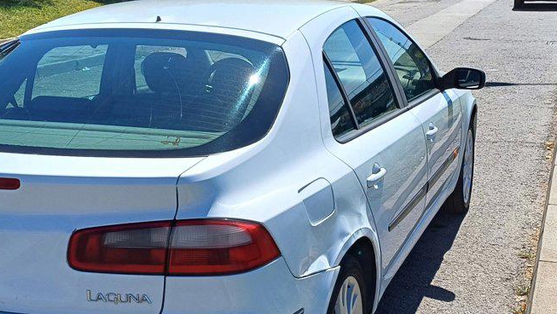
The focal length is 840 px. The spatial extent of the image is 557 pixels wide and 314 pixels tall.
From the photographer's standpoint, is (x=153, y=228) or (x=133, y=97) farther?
(x=133, y=97)

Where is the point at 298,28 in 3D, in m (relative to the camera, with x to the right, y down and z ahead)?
(0.09, -0.54, 3.56)

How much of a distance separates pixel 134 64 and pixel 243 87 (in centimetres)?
52

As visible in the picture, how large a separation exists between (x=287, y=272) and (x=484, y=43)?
14.5 m

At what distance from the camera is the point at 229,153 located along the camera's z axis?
2.77m

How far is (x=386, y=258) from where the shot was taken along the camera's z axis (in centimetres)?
379

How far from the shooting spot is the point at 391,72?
4306mm

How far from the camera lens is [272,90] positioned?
10.2 ft

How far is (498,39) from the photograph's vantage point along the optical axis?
1723 cm

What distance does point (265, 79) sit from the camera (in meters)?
3.18

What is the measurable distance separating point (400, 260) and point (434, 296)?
589 millimetres

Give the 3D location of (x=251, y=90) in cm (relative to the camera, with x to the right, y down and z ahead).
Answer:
(-10, -24, 312)

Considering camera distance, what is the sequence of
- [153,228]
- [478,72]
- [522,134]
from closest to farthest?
[153,228] → [478,72] → [522,134]

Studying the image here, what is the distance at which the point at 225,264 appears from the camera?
2.57 m

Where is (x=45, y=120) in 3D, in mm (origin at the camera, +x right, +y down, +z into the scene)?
(-854, -133, 3109)

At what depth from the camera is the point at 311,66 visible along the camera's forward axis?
3.38 meters

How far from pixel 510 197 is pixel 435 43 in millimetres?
10359

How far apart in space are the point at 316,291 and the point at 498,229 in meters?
3.16

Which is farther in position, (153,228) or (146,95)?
(146,95)

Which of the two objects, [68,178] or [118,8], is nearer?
[68,178]

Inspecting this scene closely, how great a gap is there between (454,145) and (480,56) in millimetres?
9788

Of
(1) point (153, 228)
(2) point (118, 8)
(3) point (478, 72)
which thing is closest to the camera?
(1) point (153, 228)

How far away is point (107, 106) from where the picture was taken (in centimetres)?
314
